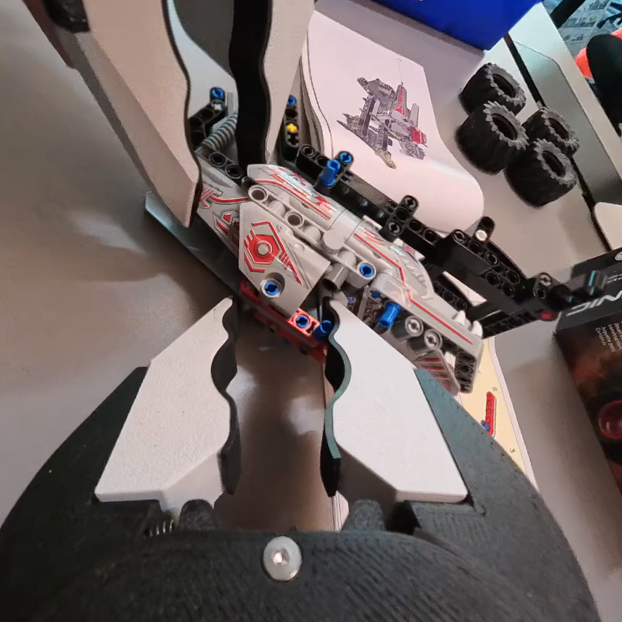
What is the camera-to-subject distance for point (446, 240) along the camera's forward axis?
0.138 m

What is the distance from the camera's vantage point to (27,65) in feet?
0.518

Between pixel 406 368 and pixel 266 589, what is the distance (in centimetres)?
6.5

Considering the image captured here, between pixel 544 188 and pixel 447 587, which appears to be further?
pixel 544 188

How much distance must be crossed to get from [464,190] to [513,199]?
106 millimetres

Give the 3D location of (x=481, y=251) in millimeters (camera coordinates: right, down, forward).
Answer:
(66, -23, 139)

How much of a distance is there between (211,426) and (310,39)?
30.7 centimetres

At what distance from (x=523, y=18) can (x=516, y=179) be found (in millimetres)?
380

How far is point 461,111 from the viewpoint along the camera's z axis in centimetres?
33.8

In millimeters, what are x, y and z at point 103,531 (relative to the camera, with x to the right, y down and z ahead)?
(-36, 38, 51)

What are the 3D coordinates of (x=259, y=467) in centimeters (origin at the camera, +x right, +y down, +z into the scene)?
(-2.3, 6.7, 13.5)

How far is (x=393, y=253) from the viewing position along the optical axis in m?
0.132

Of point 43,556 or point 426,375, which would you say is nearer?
point 43,556

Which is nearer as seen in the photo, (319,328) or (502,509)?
(502,509)

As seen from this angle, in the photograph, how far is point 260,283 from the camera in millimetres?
118

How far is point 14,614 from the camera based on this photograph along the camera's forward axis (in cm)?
4.1

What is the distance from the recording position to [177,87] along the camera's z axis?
0.294 ft

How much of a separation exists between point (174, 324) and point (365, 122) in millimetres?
203

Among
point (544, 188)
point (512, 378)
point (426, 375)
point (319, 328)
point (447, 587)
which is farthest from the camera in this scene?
point (544, 188)

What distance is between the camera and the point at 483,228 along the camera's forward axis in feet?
0.473

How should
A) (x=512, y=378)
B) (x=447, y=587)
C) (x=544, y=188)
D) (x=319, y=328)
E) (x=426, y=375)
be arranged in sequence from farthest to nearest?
(x=544, y=188)
(x=512, y=378)
(x=319, y=328)
(x=426, y=375)
(x=447, y=587)

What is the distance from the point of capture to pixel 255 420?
0.465 feet
